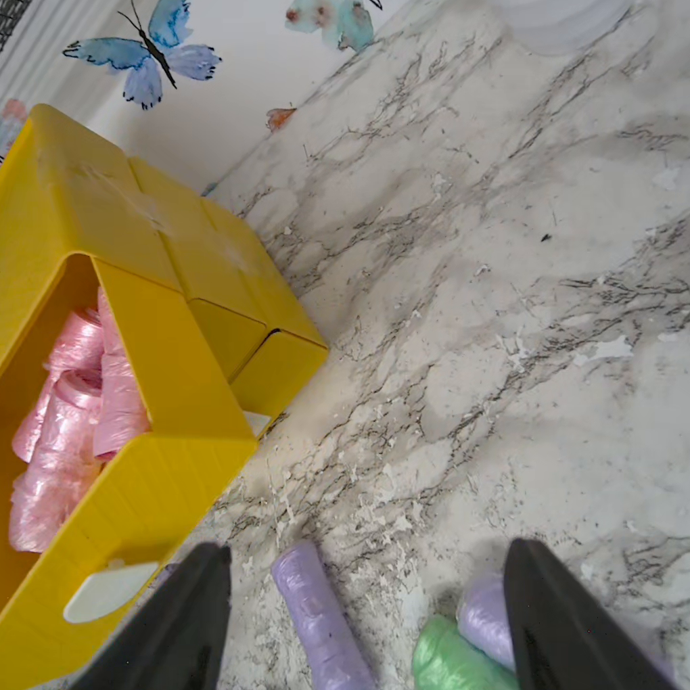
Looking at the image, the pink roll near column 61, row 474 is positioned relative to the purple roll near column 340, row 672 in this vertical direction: up.
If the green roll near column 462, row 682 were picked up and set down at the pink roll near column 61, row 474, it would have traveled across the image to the left.
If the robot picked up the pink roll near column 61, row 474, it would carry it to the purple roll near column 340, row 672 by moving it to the right in the frame.
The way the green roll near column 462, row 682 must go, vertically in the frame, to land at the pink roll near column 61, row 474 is up.
